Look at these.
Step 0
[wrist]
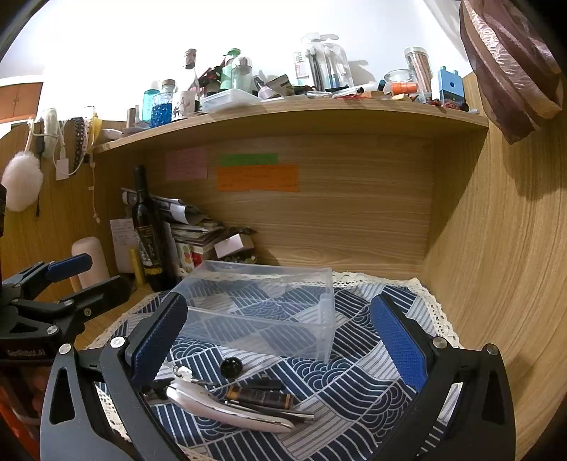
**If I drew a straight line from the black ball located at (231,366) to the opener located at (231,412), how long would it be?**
0.078m

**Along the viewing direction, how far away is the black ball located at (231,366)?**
0.246m

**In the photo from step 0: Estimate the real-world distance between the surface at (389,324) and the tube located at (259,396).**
0.210m

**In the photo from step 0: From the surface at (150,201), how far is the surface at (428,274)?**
0.640m

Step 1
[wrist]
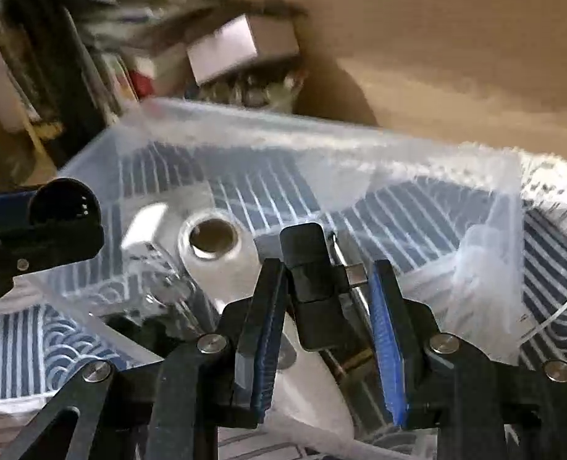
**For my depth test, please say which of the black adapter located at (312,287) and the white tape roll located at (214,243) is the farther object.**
The white tape roll

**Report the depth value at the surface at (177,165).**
0.312m

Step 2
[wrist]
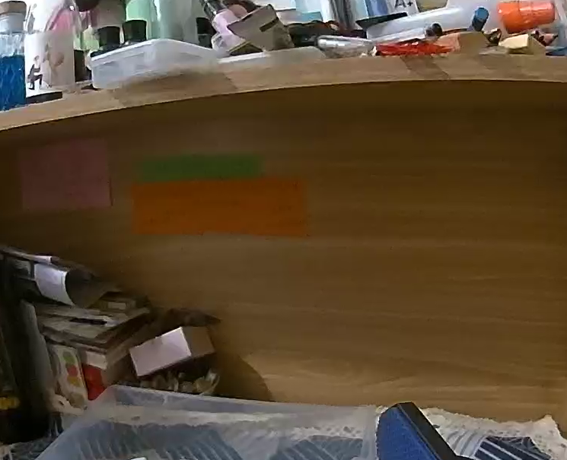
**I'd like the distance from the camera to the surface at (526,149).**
0.430m

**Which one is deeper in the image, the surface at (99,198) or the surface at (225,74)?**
The surface at (99,198)

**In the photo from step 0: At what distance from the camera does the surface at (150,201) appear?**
0.417m

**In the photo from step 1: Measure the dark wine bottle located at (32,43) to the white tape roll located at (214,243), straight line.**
0.243m

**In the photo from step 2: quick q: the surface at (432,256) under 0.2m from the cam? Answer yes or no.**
No

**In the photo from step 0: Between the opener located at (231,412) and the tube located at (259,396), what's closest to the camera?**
The opener

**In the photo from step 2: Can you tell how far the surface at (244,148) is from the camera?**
0.497m

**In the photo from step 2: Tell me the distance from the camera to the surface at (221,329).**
0.542m

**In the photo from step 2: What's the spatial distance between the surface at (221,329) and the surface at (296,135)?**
0.239m

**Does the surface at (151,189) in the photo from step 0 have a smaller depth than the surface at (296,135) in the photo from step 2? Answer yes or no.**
No

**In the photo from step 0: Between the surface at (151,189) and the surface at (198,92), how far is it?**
0.392m

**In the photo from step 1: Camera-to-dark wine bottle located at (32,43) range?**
0.245m

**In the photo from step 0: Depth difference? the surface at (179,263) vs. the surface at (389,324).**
0.410m

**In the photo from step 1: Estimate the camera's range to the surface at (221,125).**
0.267m

